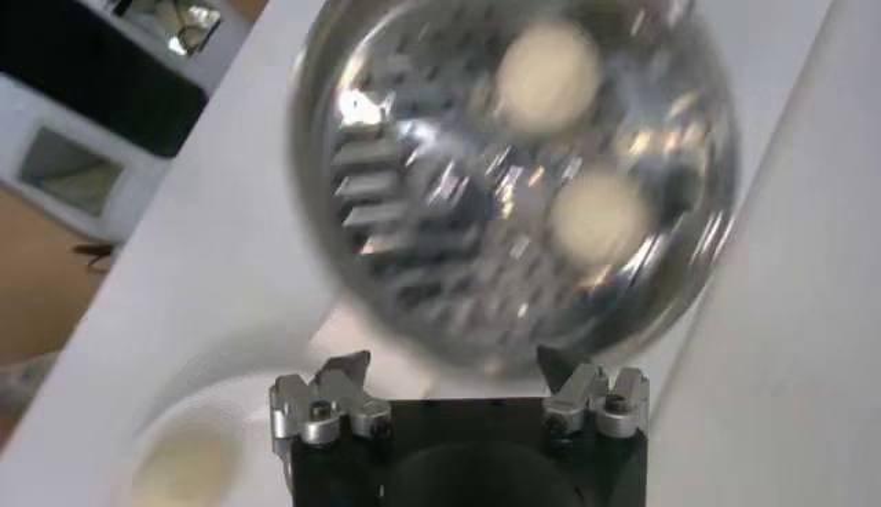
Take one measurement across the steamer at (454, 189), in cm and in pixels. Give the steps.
True span ≈ 29.1 cm
Endpoints: (298, 189), (735, 189)
Span in pixels = 735 − 298 = 437 px
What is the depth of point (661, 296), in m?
0.311
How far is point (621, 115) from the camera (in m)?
0.361
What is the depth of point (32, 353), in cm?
105.3
